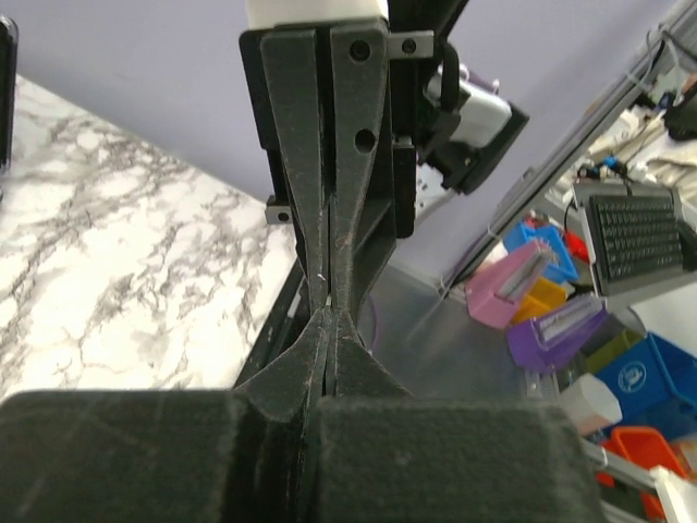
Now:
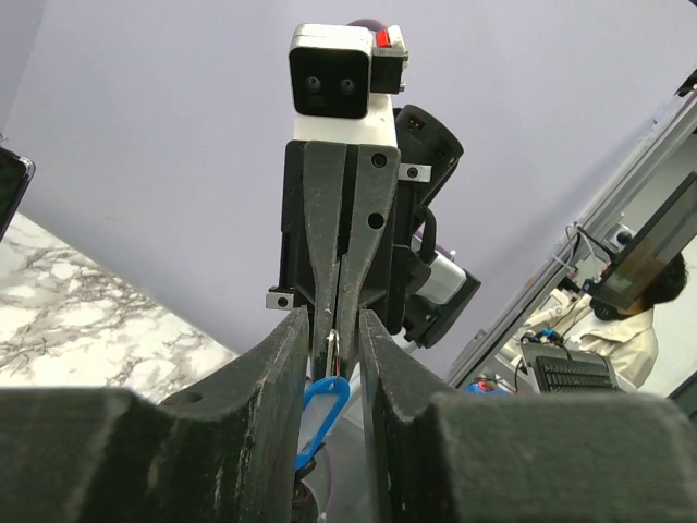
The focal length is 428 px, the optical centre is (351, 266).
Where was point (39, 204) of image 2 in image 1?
[46, 68]
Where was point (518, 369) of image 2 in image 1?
[570, 207]
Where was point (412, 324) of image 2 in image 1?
[449, 170]
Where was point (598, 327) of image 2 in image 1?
[670, 150]
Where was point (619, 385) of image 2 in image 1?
[683, 217]
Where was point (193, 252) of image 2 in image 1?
[213, 106]
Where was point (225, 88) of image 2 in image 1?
out of view
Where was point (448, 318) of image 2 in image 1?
[489, 162]
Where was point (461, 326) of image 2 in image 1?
[508, 165]
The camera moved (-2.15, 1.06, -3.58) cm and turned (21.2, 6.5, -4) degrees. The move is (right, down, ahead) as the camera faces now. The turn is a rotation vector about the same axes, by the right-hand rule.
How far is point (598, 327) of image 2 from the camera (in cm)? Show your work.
In image 1: (670, 150)
Lens distortion: small
Without the rotation = (670, 150) rotated by (-21.2, -6.5, 4) degrees = (596, 333)
Parallax in y = 333 - 327 = 6 px, too small to triangulate
Depth by eye ~ 152.6 cm
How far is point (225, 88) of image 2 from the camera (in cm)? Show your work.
In image 1: out of view, so can't triangulate
Depth by eye ~ 78.0 cm
